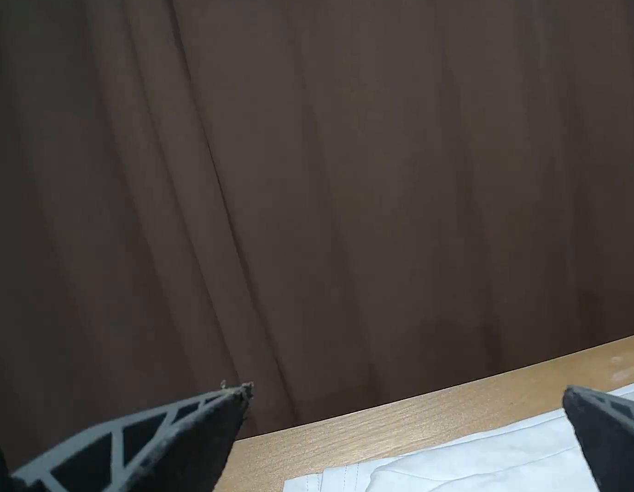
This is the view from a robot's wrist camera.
> Which object, the spot at pixel (x=590, y=414) or the spot at pixel (x=175, y=196), has more distance to the camera? Use a full sentence.
In terms of distance to the camera, between the spot at pixel (x=590, y=414) and the spot at pixel (x=175, y=196) the larger belongs to the spot at pixel (x=175, y=196).
> how far the spot at pixel (x=570, y=17) from the spot at pixel (x=61, y=127)
Use a full sentence.
The spot at pixel (x=61, y=127) lies at a distance from the spot at pixel (x=570, y=17) of about 91.6 centimeters.
> Estimate the distance from the camera to the spot at pixel (x=61, y=127). Use a full sentence.
The z-distance from the camera to the spot at pixel (x=61, y=127) is 82.0 centimeters.
> Distance, the spot at pixel (x=83, y=475) to the spot at pixel (x=382, y=275)? Use a full sentence.
Between the spot at pixel (x=83, y=475) and the spot at pixel (x=382, y=275), the distance is 78.2 centimeters.
> depth from camera for the spot at pixel (x=83, y=475)
Use a full sentence.
The spot at pixel (x=83, y=475) is at a depth of 7.6 centimeters.
